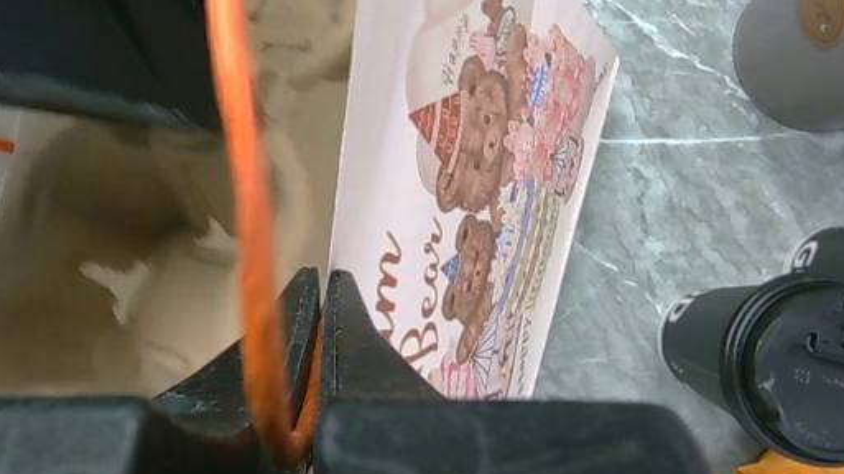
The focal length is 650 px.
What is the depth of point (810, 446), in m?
0.292
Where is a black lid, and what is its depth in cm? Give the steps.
Pixel: (805, 376)
Edge pixels: (804, 292), (804, 458)
Size in the image = 458 - 292 = 166 px
Physical size ≈ 7.6 cm
Distance = focal length * physical size / size in the image = 650 * 7.6 / 166 = 29.8 cm
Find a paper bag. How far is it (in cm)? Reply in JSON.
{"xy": [484, 71], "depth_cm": 20.5}
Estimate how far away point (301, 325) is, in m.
0.106
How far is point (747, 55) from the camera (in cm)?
40.8
